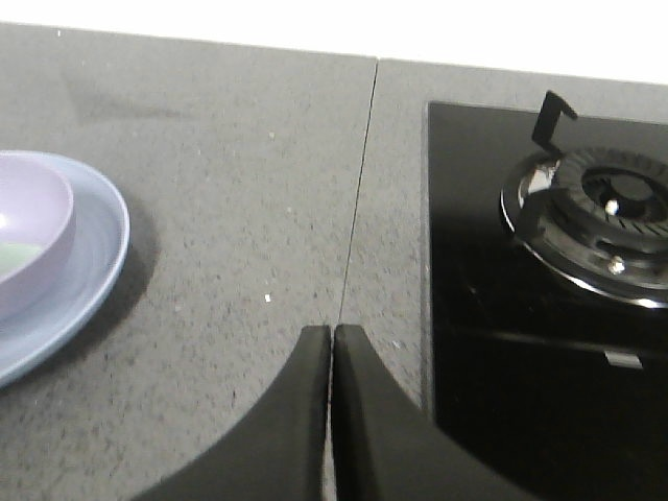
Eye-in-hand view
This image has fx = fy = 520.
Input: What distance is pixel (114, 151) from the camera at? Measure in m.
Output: The range from the camera to pixel (114, 151) is 0.478 metres.
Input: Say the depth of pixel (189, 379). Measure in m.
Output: The photo places pixel (189, 379) at a depth of 0.305 metres.
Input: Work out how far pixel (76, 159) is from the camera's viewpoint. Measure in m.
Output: Pixel (76, 159) is at a depth of 0.468 metres.
